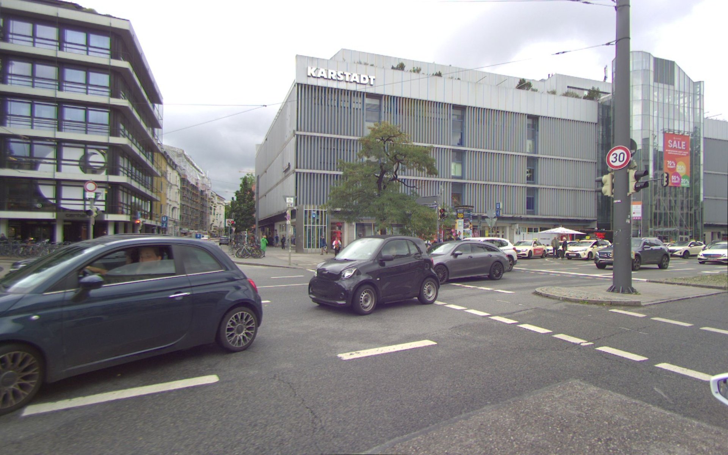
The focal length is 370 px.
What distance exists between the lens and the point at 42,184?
113 feet

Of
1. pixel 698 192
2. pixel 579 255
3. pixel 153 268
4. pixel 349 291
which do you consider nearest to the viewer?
pixel 153 268

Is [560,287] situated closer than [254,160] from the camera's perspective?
Yes

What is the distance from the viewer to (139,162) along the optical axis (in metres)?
45.7

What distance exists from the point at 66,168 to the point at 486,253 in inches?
1563

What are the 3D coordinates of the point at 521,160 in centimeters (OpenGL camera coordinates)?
(2060, 890, -4978)

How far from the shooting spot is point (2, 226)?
33.7 metres

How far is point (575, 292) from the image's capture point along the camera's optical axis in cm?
916

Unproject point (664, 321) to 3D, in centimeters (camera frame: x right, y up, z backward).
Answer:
(529, -155, -663)

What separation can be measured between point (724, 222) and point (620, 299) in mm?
77630

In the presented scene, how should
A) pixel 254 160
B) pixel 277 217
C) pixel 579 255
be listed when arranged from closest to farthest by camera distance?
pixel 579 255 → pixel 277 217 → pixel 254 160

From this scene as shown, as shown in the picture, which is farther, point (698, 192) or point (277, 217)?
point (698, 192)

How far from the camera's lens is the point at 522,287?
10.9m

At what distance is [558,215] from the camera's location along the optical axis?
51.5 metres

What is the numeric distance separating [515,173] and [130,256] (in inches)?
2004

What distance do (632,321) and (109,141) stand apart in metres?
42.3

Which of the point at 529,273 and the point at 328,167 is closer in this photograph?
the point at 529,273

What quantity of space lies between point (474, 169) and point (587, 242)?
20295 mm

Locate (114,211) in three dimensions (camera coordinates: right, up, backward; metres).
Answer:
(-24.93, 1.78, -36.93)

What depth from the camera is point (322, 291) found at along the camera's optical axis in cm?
764

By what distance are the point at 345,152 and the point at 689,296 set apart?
37062mm

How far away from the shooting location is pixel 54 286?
3.46 meters

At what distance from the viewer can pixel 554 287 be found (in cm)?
1002
